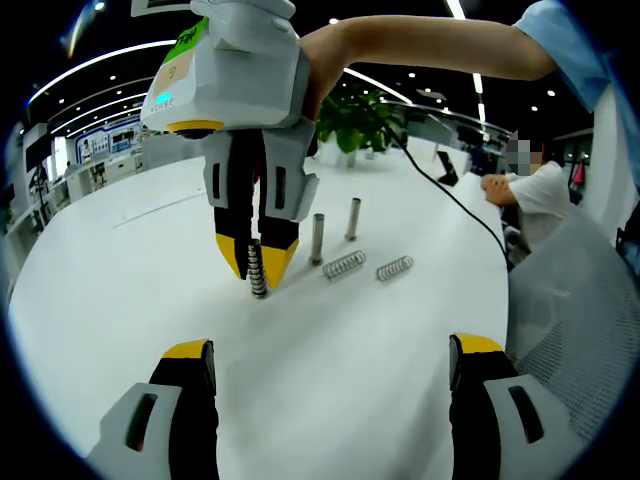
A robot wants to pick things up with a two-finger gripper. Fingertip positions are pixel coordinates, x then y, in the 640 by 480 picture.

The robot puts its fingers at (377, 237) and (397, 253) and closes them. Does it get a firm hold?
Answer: No

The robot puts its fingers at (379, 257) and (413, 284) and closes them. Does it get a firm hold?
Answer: Yes

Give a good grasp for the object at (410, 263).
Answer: [[383, 254], [411, 287]]

